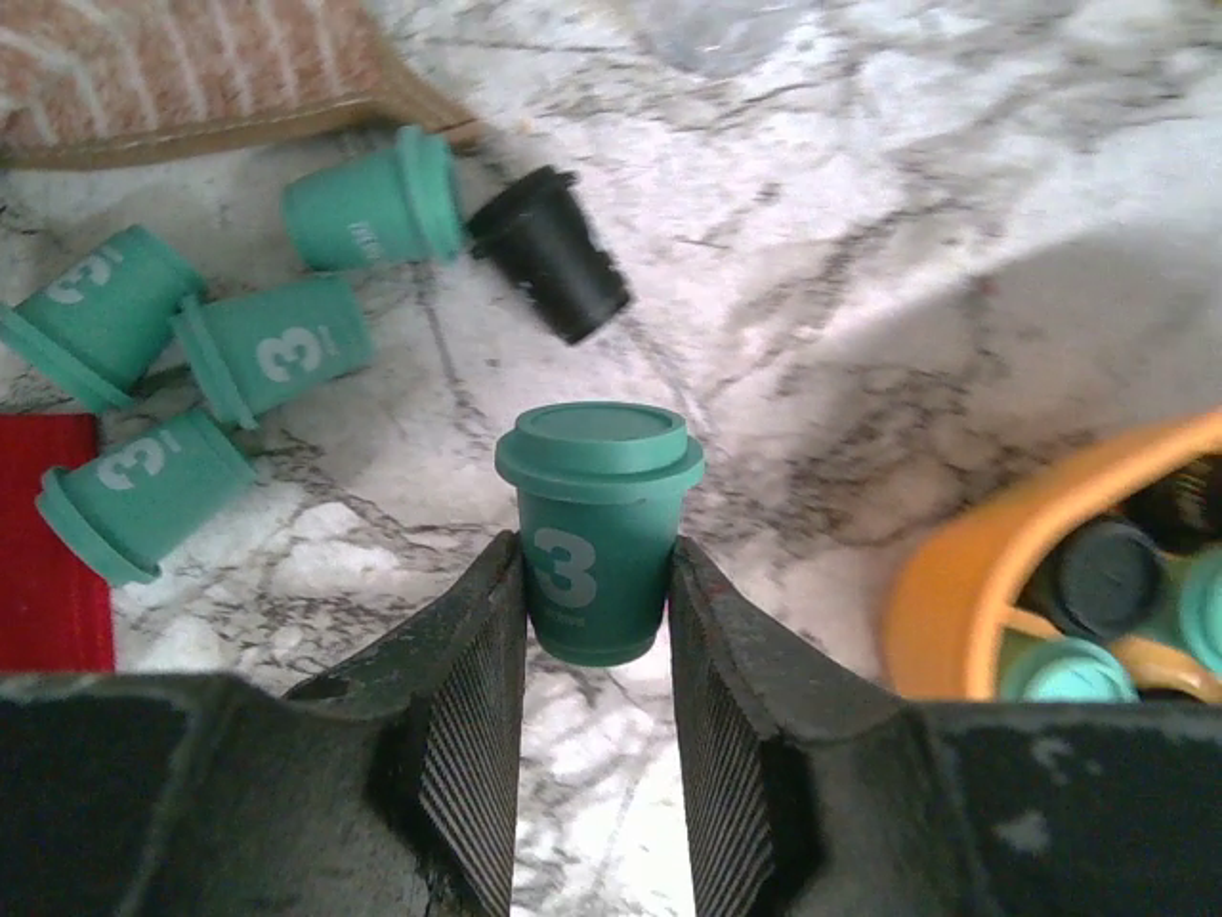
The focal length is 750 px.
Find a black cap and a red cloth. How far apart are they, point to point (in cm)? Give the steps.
Black cap: pixel (531, 230), depth ≈ 19.2 cm
Red cloth: pixel (58, 629), depth ≈ 20.0 cm
Offset in the image plane ≈ 16.6 cm
Depth offset = 20.0 − 19.2 = 0.8 cm
Straight-line distance = √(offset in the image plane² + depth offset²) = √(16.6² + 0.8²) = 16.6 cm
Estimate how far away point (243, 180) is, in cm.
21.2
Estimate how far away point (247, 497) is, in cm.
21.0
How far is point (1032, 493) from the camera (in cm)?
20.9
